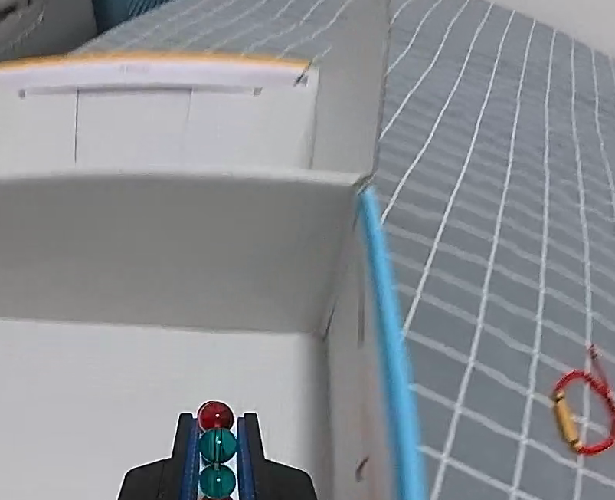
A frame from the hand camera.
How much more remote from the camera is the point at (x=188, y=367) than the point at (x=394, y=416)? about 12.7 centimetres
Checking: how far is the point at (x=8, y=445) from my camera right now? about 21.2 centimetres
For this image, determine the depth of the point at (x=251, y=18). about 78.1 centimetres
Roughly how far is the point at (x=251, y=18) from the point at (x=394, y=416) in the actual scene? about 80.4 centimetres
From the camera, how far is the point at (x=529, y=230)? about 42.3 centimetres
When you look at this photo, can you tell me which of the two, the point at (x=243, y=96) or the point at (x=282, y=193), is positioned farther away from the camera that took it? the point at (x=243, y=96)
